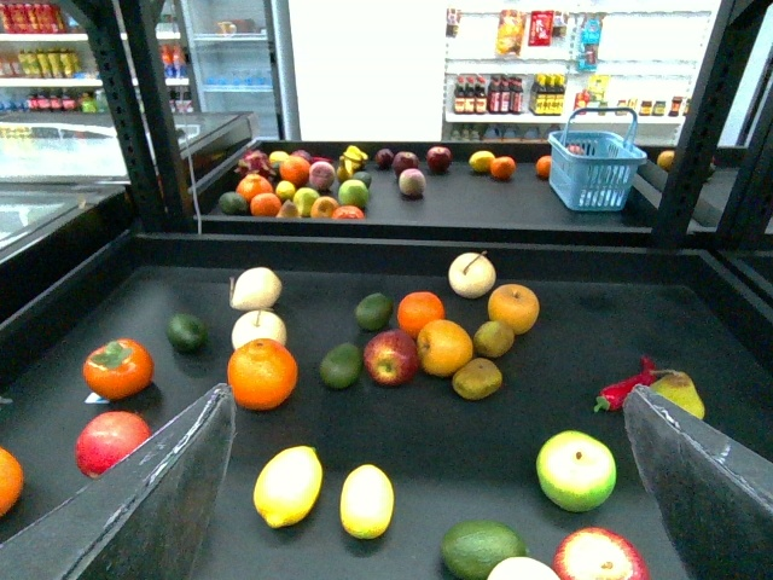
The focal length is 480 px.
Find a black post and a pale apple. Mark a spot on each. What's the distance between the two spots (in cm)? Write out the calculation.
Black post: at (702, 133), depth: about 89.4 cm
Pale apple: at (575, 464), depth: about 53.0 cm
Offset in the image plane: about 62.3 cm
Depth offset = 89.4 - 53.0 = 36.4 cm
Distance = sqrt(offset in the image plane^2 + depth offset^2) = sqrt(62.3^2 + 36.4^2) = 72.2 cm
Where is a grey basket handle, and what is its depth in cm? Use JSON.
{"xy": [629, 141], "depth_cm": 144.4}
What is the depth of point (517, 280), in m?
1.002
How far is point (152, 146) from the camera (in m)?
0.978
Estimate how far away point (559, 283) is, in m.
0.987
